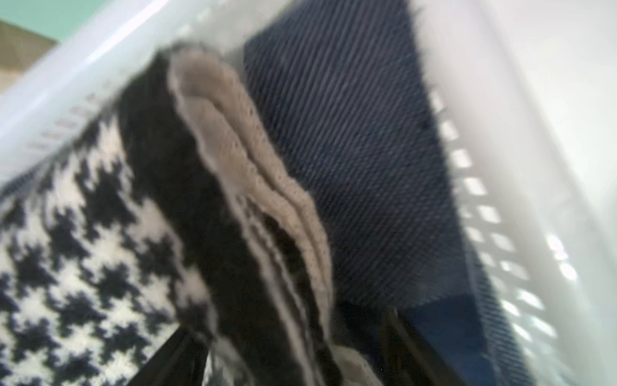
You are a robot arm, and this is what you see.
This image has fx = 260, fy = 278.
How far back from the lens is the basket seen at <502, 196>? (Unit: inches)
3.4 inches
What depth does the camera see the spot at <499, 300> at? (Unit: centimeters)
11.3 centimeters
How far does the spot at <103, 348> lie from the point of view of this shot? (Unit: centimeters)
9.6 centimeters
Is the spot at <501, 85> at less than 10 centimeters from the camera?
yep
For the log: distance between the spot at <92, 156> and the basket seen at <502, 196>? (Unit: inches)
4.9 inches
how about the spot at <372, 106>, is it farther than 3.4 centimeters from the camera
yep
